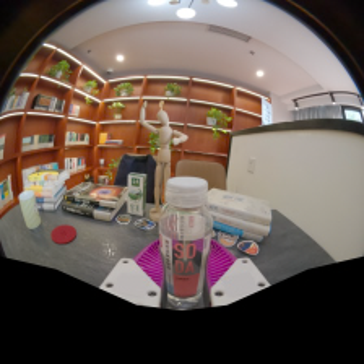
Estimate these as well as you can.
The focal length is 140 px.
Could you check if the flat printed box near <95, 202> is closer to the camera than 200mm?
Answer: no
i need the depth for the spot at pixel <90, 156>
Report lengths in millimetres.
Answer: 2311mm
Give me the direct distance from the flat printed box near <95, 202> to the spot at pixel <90, 156>. Report lengths in millimetres.
Answer: 2509mm
Relative to the camera, is the white tissue box near <239, 212> nearer than the spot at pixel <129, 165>?
Answer: yes
which of the spot at pixel <193, 150> and the spot at pixel <138, 200> does the camera see from farther away
Answer: the spot at pixel <193, 150>
